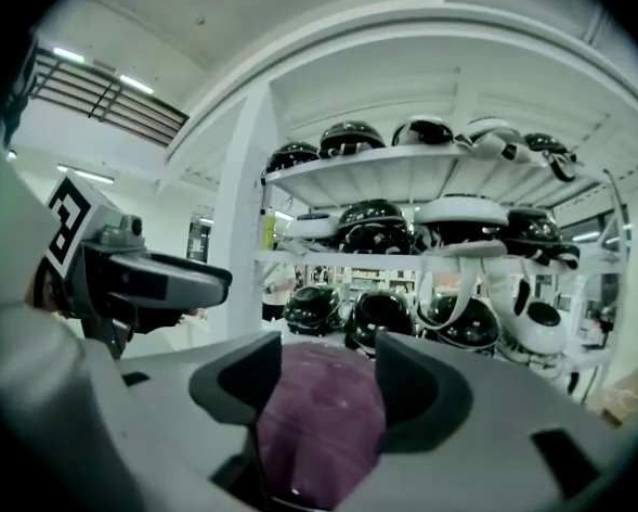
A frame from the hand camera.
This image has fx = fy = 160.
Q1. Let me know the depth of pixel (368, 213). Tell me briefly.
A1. Measured from the camera, pixel (368, 213) is 57.2 centimeters away.

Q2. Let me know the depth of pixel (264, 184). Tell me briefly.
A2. Measured from the camera, pixel (264, 184) is 77.7 centimeters away.

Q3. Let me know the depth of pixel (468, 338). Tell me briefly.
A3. Measured from the camera, pixel (468, 338) is 41.9 centimeters away.

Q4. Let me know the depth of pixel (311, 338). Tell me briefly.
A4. Measured from the camera, pixel (311, 338) is 76.3 centimeters away.

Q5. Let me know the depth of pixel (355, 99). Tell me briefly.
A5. Measured from the camera, pixel (355, 99) is 111.7 centimeters away.

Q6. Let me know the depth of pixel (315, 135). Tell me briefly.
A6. Measured from the camera, pixel (315, 135) is 163.7 centimeters away.

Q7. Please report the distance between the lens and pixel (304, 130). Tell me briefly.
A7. The depth of pixel (304, 130) is 158.1 centimeters.

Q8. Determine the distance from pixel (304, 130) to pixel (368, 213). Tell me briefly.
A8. Straight-line distance, pixel (304, 130) to pixel (368, 213): 165.5 centimeters.

